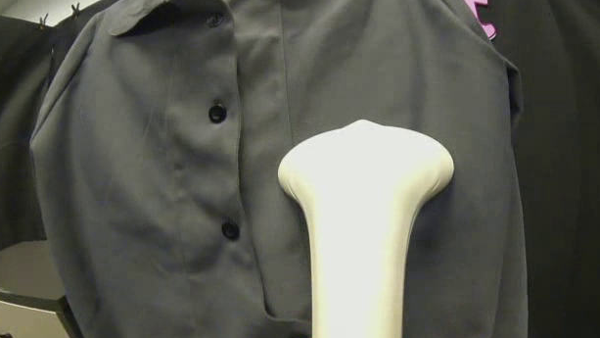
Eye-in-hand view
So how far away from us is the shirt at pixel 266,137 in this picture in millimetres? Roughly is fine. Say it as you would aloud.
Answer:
two hundred forty-one millimetres
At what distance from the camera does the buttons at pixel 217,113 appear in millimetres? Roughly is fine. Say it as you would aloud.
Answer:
two hundred forty-one millimetres
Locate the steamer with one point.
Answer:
361,297
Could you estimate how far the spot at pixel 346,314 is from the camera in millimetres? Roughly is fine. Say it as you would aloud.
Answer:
one hundred five millimetres
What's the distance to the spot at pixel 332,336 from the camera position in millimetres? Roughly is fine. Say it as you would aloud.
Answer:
one hundred one millimetres
